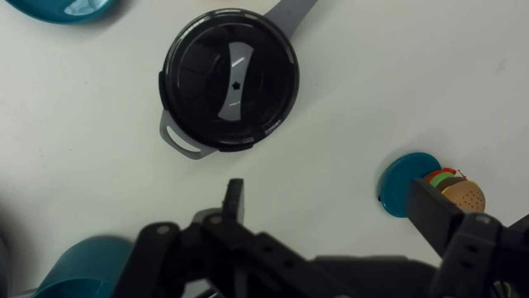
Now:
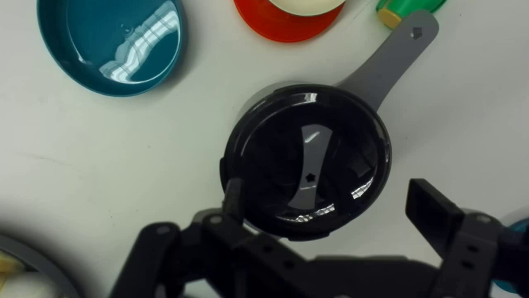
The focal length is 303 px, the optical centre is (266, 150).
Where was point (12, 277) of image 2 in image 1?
out of view
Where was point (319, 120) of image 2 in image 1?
[243, 38]
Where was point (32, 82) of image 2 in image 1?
out of view
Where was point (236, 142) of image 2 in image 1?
[173, 55]
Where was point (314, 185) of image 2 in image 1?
[239, 94]
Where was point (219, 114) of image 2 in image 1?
[156, 54]
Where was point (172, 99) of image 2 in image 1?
[110, 36]
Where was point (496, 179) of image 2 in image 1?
[384, 123]
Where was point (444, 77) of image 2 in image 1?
[344, 35]
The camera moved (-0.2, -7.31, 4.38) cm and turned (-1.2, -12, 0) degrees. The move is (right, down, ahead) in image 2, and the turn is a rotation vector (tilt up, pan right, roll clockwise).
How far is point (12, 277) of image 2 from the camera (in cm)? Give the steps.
In image 1: out of view, so can't triangulate
Estimated depth ~ 32.5 cm
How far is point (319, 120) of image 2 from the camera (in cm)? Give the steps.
In image 1: (243, 38)
Lens distortion: small
Without the rotation = (243, 38) rotated by (1.2, 12, 0) degrees = (307, 30)
Shift in y = 30 - 120 = -90 px
Pixels from centre = 30 - 150 = -120 px
Depth = (focal length * move down - pixels from centre * move ahead) / shift = (303 * (-7.31) - (-120) * 4.38) / (-90) = (-2214.93 - (-525.6)) / (-90) = -1689.33 / (-90) = 18.8 cm
